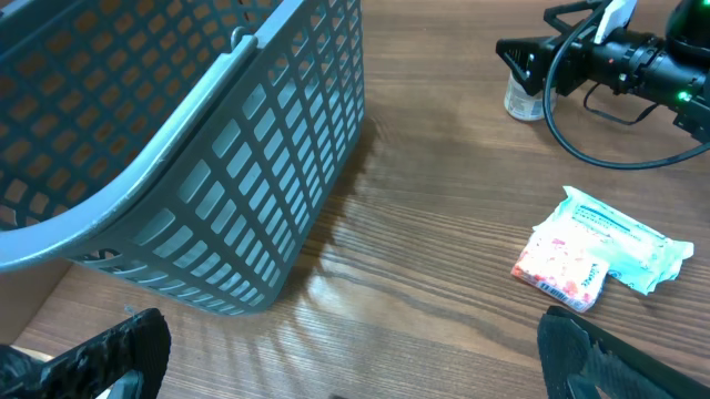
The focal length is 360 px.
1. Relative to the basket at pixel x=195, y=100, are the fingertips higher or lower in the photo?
In the photo, the fingertips appear lower than the basket at pixel x=195, y=100.
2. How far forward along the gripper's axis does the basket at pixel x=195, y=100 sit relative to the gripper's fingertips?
The forward distance from the fingertips along the approach axis to the basket at pixel x=195, y=100 is 4.7 inches.
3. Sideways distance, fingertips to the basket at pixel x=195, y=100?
The lateral offset of the basket at pixel x=195, y=100 from the gripper fingertips is 3.3 inches left.
